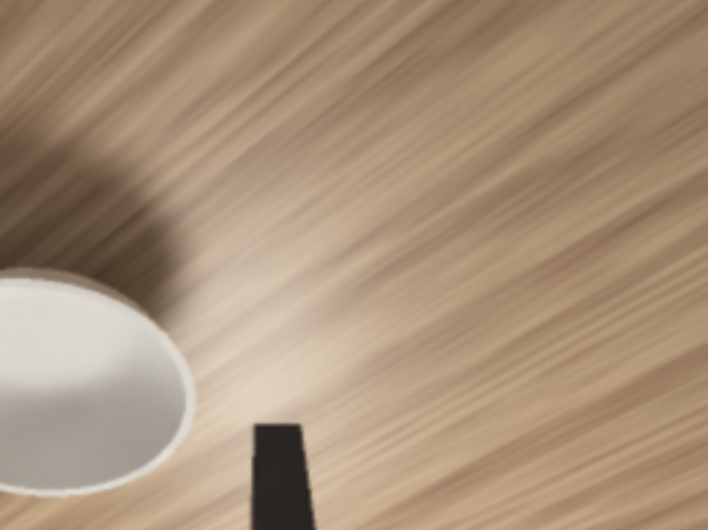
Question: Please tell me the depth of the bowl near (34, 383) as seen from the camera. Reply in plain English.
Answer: From the lens, the bowl near (34, 383) is about 0.306 meters away.

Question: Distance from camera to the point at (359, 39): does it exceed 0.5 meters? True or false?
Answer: False

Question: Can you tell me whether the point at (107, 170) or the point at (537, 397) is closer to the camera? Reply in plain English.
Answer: Between the point at (537, 397) and the point at (107, 170), the nearer to the camera turns out to be the point at (107, 170).

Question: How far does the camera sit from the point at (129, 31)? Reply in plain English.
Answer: The point at (129, 31) lies at roughly 0.238 meters from the camera.

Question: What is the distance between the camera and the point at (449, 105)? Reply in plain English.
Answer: The depth of the point at (449, 105) is 0.264 meters.

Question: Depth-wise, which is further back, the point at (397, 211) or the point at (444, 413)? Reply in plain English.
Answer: Ranking the point at (397, 211) and the point at (444, 413) by depth, the farther comes out as the point at (444, 413).

